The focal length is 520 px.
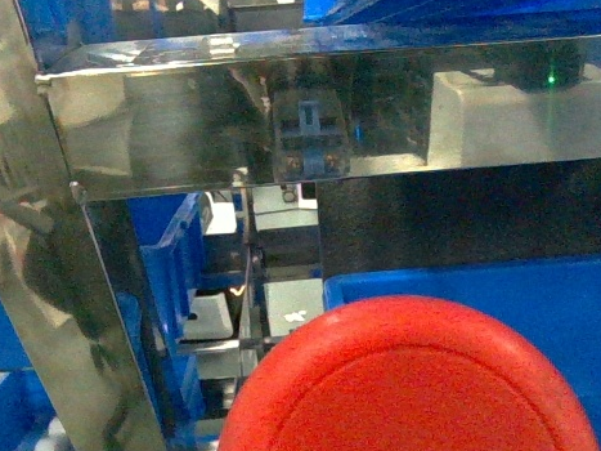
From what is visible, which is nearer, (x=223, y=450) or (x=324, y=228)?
(x=223, y=450)

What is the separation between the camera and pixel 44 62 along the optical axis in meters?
0.138

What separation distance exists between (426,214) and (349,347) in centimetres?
42.4

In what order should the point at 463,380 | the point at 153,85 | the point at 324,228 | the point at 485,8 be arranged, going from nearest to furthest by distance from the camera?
the point at 463,380 < the point at 153,85 < the point at 485,8 < the point at 324,228

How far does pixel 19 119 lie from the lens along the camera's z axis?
0.139 metres

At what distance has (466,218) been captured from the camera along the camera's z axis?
47.8 centimetres

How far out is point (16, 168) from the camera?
0.146 m

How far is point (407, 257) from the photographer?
0.490 m

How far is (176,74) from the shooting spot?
0.449ft

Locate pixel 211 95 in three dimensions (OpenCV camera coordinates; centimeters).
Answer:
(-2.3, -3.4, 14.0)

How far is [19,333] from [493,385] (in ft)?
0.562

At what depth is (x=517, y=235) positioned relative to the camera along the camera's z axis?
485 millimetres

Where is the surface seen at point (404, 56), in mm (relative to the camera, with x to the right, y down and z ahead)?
(27, -44, 137)

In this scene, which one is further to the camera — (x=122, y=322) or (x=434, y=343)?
(x=122, y=322)

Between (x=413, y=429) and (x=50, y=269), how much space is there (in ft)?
0.442

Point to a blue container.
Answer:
(512, 285)

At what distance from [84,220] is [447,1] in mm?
131

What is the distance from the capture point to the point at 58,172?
147 millimetres
